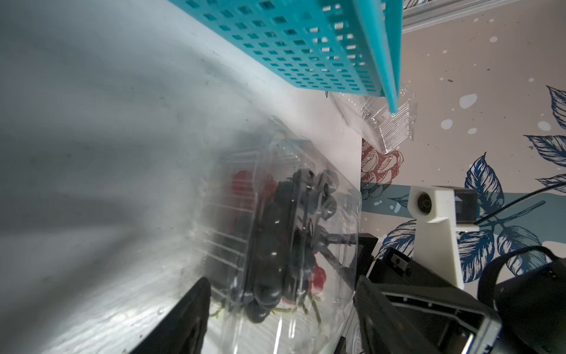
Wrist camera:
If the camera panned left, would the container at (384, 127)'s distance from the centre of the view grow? yes
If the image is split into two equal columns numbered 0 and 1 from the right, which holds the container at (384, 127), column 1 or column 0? column 0
